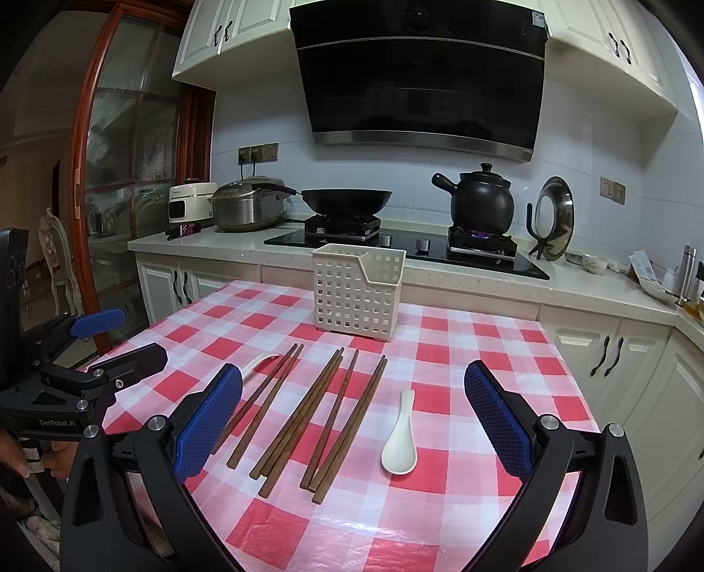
Prompt: How wide is the white perforated utensil caddy at <355, 280> from the gripper's point of view?
Response: 14.8 centimeters

Prompt: Which is closer to where the photo was taken from, the wok at <333, 203> or the smaller white spoon at <399, 455>?
Response: The smaller white spoon

Prompt: Can you tell how far the white perforated utensil caddy at <355, 280> is from the camera?
Response: 44.2 centimeters

